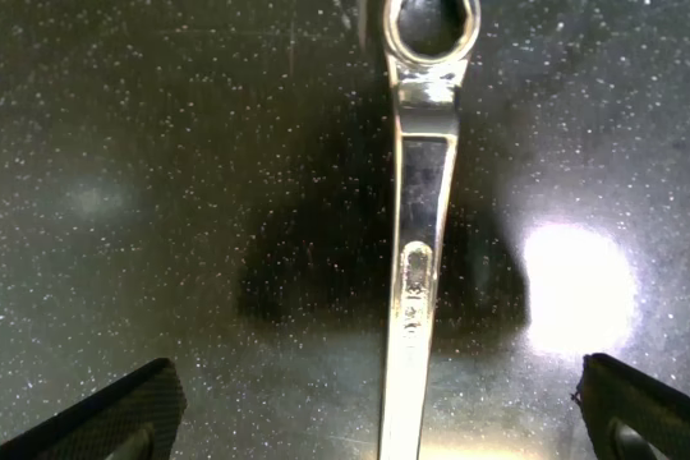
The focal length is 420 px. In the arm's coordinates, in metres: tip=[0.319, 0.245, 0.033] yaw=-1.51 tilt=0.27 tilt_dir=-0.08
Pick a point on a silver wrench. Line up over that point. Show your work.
Silver wrench: pixel (426, 77)
Going straight down, the gripper lands at: (374, 337)
Offset right in the image ≈ 0.011 m
Offset up in the image ≈ 0.069 m
Image right, in the arm's axes = (cos(yaw), sin(yaw)) = (cos(-1.51), sin(-1.51)) = (0.061, -0.998)
Image up, in the arm's axes = (-sin(yaw), cos(yaw)) = (0.998, 0.061)
Move = offset right × image right + offset up × image up = 0.011 × (0.061, -0.998) + 0.069 × (0.998, 0.061) = (0.070, -0.007) m
New position = tip + move = (0.319, 0.245) + (0.070, -0.007) = (0.389, 0.238) m
Length of the move = √(0.070² + (-0.007)²) = 0.070 m
Already lined up (within 0.02 m)? 0.070 ≥ 0.02, so no
